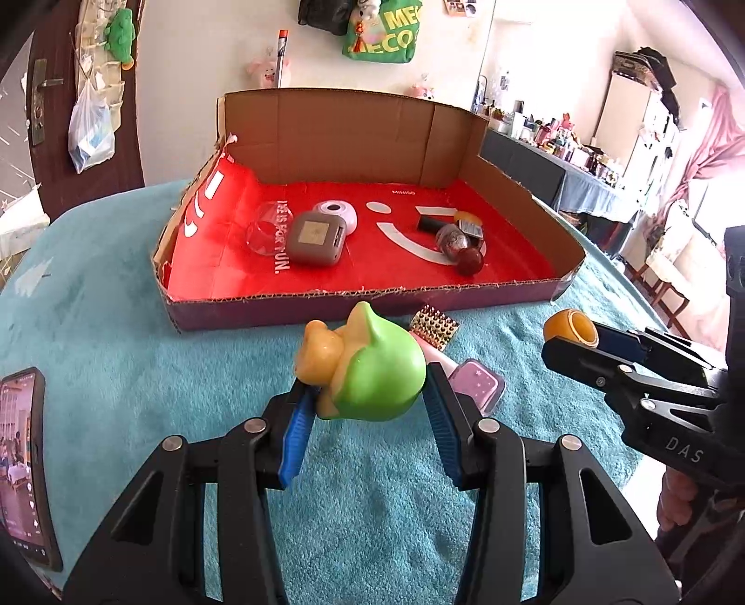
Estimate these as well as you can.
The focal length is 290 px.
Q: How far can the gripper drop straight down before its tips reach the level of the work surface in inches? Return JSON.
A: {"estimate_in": 1.8}
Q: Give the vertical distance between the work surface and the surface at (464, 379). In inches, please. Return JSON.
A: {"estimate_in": 0.7}
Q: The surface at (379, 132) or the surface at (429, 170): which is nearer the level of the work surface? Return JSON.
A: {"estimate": "surface at (429, 170)"}
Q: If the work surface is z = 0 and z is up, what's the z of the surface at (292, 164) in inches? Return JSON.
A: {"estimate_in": 1.1}
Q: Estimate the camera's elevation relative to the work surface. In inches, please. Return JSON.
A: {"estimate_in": 6.3}
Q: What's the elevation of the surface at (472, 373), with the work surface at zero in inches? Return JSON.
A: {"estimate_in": 0.7}
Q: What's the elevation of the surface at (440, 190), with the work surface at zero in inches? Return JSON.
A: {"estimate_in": 0.0}
